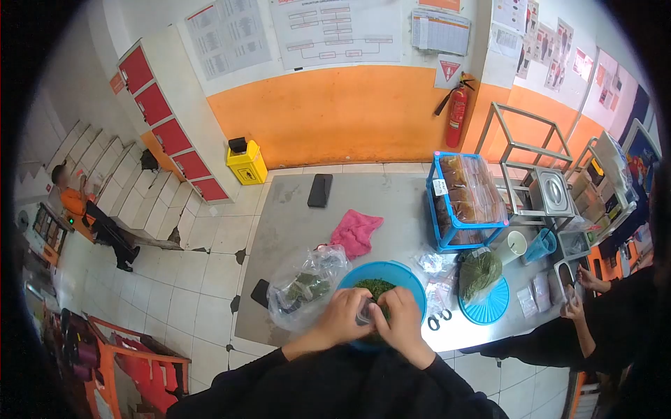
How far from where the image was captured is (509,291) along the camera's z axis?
532 millimetres

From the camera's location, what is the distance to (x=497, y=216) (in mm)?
489

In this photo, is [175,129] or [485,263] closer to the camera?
[485,263]

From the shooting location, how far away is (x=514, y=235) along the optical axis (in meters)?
0.527

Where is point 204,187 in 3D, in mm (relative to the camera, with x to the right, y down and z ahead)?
(-1307, -227, 1761)

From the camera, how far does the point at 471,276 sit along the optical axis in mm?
528

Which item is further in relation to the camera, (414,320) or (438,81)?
(438,81)

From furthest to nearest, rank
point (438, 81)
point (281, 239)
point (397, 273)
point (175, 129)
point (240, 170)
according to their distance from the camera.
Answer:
1. point (240, 170)
2. point (438, 81)
3. point (175, 129)
4. point (281, 239)
5. point (397, 273)

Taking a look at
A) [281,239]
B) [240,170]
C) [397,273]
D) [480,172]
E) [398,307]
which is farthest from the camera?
[240,170]

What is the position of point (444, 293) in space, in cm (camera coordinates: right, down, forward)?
(32.6, 25.9, 57.9)

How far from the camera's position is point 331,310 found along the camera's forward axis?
14.83 inches

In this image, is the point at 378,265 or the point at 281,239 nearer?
the point at 378,265

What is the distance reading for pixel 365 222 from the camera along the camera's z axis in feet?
2.450

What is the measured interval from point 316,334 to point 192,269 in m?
1.853

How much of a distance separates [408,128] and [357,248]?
1.446 meters

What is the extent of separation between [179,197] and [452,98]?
8.982 feet

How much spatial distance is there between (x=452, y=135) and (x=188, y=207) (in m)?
2.612

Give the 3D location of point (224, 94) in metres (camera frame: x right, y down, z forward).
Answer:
(-0.966, -0.977, 1.407)

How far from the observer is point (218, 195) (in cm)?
184.8

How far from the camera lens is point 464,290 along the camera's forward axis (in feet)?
1.744

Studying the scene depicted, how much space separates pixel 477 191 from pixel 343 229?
46.8cm

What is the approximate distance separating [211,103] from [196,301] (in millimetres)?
1730

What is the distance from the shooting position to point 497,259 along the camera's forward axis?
0.505 m
